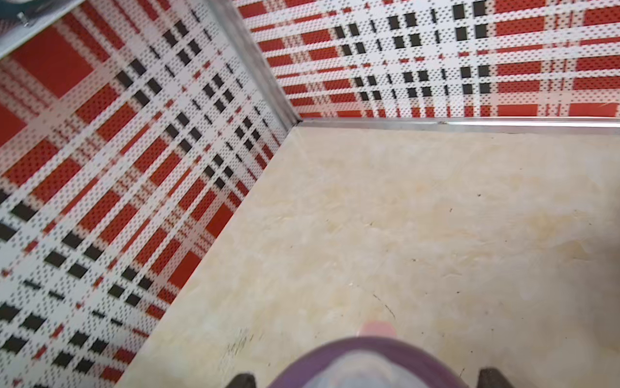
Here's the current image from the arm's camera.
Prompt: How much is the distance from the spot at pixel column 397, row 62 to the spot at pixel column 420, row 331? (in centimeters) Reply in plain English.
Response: Straight-line distance, the spot at pixel column 397, row 62 to the spot at pixel column 420, row 331: 44.4 cm.

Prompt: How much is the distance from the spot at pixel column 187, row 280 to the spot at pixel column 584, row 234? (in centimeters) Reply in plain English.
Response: Straight-line distance, the spot at pixel column 187, row 280 to the spot at pixel column 584, row 234: 69.3 cm.

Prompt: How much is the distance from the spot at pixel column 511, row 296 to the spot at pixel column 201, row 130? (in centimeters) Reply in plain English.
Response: Straight-line distance, the spot at pixel column 511, row 296 to the spot at pixel column 201, row 130: 61.4 cm.

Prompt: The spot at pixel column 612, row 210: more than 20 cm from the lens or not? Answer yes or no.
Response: Yes.

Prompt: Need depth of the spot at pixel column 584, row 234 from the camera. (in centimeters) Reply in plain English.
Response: The camera sees the spot at pixel column 584, row 234 at a depth of 36.3 cm.

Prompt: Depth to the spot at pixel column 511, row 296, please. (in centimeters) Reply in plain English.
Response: The spot at pixel column 511, row 296 is at a depth of 36.0 cm.

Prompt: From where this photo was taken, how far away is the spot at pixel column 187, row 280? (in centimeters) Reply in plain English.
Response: Seen from the camera, the spot at pixel column 187, row 280 lies at a depth of 70.4 cm.

